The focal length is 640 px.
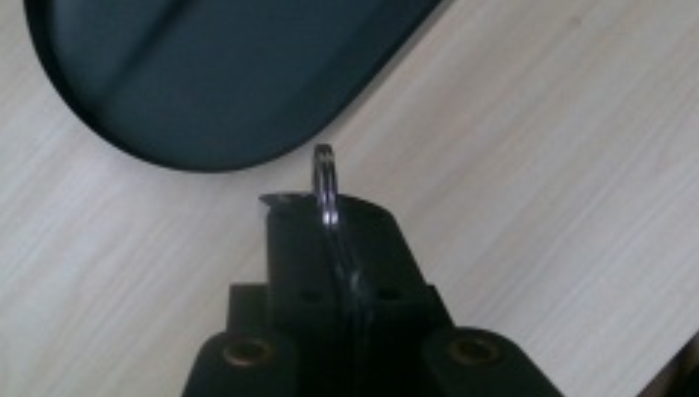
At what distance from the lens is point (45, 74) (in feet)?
0.91

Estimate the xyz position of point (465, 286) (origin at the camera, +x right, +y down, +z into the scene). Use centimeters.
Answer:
(5.5, 4.3, 31.7)

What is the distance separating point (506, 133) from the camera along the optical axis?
1.034 feet

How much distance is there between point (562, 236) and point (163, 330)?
0.648 ft

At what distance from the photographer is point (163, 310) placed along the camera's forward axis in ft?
0.96

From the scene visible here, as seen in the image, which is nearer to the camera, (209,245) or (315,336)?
(315,336)

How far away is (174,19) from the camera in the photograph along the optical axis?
28.5 cm

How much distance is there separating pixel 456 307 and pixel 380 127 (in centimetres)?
9.4

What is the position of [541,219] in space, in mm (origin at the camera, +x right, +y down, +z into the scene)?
(91, 10, 321)

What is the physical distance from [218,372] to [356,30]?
0.826 ft

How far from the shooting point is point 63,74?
0.28 metres

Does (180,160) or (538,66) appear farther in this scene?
(538,66)

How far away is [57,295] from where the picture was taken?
0.28 meters

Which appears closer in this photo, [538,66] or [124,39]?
[124,39]

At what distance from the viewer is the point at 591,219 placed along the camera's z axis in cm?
32.5

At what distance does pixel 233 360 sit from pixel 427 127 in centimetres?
24.9

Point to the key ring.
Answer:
(327, 172)

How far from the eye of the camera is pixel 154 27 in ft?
0.93
